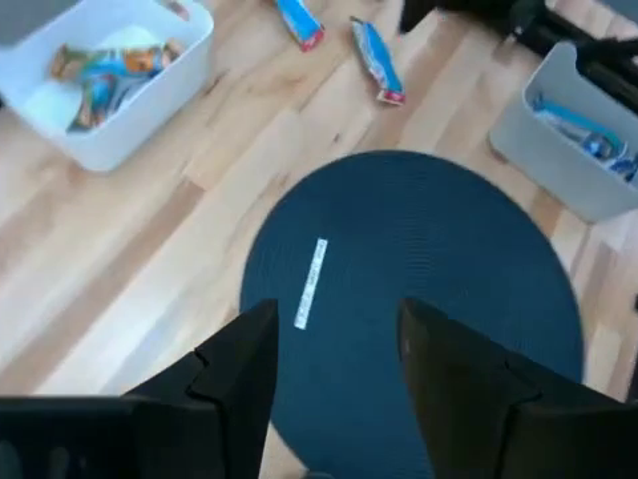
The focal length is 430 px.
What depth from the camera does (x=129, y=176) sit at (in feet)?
1.443

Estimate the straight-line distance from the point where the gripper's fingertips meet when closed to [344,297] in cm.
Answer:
33.8

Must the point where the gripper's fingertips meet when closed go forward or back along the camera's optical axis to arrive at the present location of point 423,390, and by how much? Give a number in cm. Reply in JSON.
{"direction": "back", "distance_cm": 2.0}

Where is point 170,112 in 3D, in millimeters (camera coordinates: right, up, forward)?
(-162, 139, 464)

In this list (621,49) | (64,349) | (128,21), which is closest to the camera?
(64,349)

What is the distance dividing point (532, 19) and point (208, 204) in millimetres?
543

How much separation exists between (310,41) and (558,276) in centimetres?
41.6

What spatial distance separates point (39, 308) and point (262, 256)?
0.211 meters

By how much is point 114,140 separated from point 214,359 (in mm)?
391

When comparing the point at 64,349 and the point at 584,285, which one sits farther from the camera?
the point at 584,285

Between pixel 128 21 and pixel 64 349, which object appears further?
pixel 128 21

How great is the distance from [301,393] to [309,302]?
3.43 inches

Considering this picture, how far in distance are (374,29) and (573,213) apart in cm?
34.7

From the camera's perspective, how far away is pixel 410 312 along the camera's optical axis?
0.320ft

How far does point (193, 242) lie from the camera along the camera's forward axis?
0.431m

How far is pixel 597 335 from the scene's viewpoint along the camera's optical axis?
0.498 meters

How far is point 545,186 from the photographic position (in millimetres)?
552

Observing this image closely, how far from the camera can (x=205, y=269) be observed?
0.424 metres

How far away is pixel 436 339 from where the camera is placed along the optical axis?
0.081 m

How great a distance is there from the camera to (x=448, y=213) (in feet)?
1.672

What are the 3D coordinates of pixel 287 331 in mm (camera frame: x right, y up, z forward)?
(-31, -90, 419)

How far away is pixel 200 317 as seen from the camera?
0.407 meters

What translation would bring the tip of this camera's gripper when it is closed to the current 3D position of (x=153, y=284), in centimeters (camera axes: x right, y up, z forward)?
(-16.5, -2.3, 29.8)

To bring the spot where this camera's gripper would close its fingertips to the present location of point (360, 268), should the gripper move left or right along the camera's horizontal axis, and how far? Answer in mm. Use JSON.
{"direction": "right", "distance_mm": 38}

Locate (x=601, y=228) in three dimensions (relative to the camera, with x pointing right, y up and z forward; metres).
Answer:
(0.358, 0.014, 0.556)

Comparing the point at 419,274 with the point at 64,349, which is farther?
the point at 419,274

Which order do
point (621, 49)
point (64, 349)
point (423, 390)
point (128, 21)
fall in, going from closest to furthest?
point (423, 390), point (64, 349), point (128, 21), point (621, 49)
